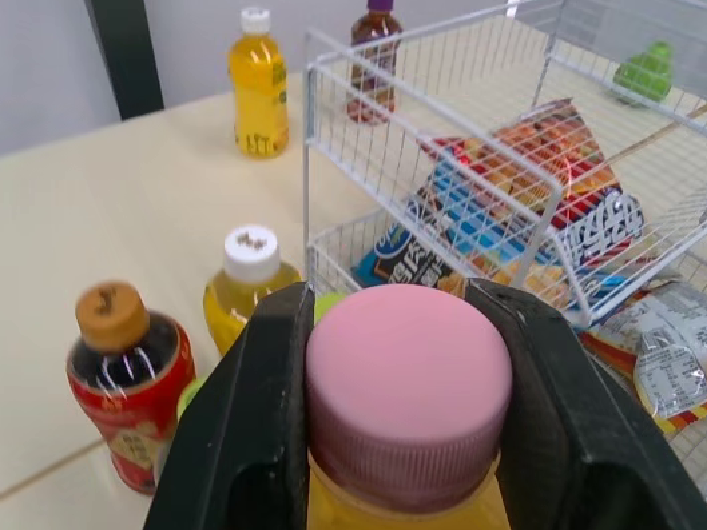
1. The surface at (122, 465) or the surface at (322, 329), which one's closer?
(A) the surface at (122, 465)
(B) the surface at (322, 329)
(B) the surface at (322, 329)
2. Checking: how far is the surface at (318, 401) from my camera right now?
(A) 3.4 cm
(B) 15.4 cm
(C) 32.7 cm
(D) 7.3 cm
(D) 7.3 cm
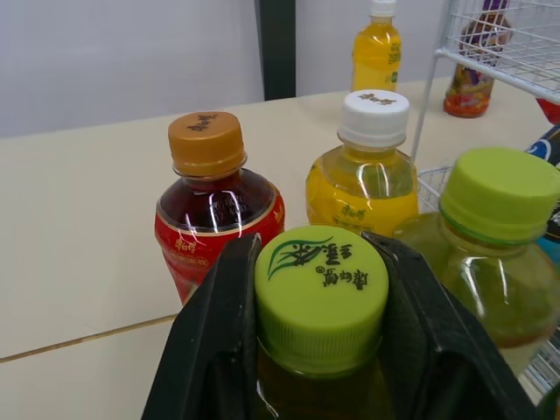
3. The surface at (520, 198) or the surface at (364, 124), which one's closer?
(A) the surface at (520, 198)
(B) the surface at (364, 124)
(A) the surface at (520, 198)
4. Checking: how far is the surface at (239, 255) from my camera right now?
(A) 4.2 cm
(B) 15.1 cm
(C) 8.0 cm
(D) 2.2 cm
(C) 8.0 cm
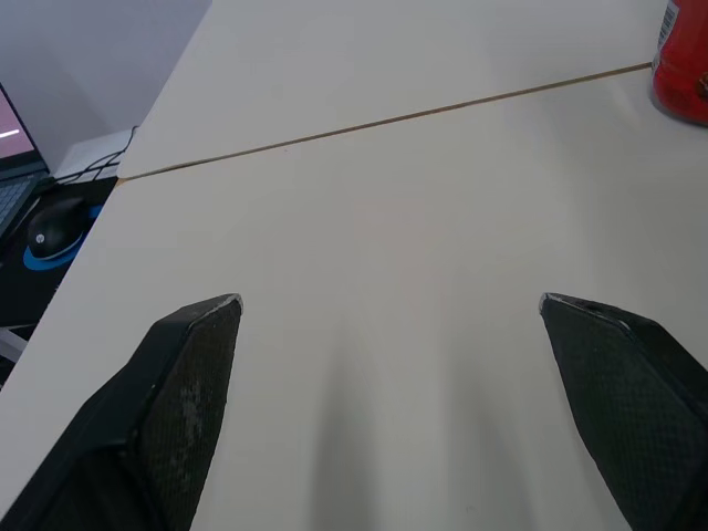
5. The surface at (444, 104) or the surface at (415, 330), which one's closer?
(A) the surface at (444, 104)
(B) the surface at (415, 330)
(B) the surface at (415, 330)
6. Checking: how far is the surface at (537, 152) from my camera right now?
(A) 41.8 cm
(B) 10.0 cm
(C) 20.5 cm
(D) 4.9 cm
(C) 20.5 cm
